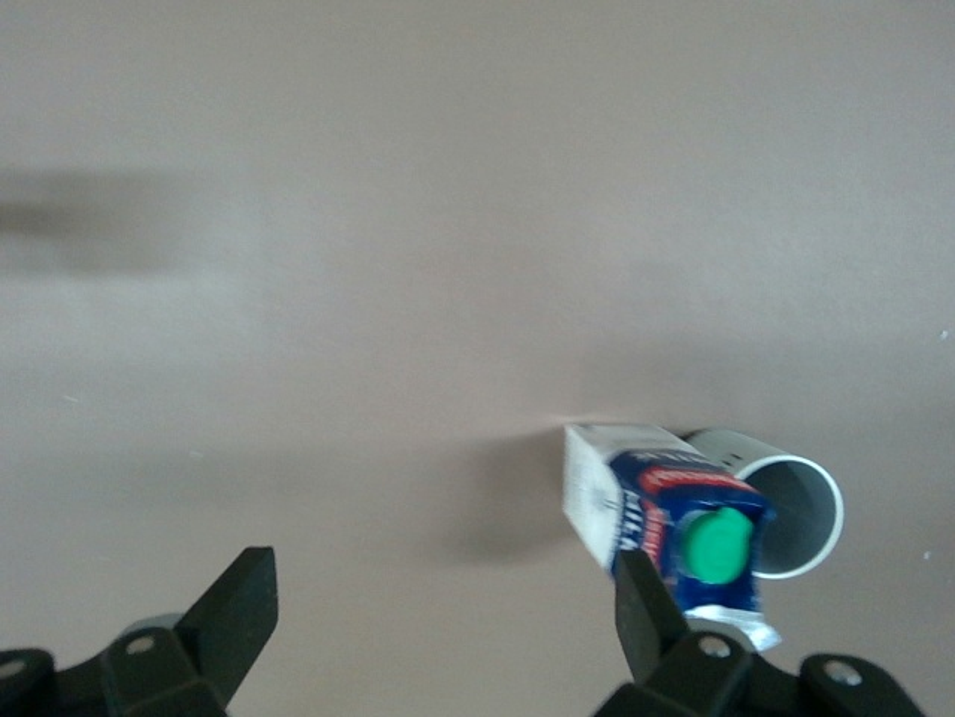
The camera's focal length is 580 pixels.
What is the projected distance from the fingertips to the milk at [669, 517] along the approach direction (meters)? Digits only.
0.105
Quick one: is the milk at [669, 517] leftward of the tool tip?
no
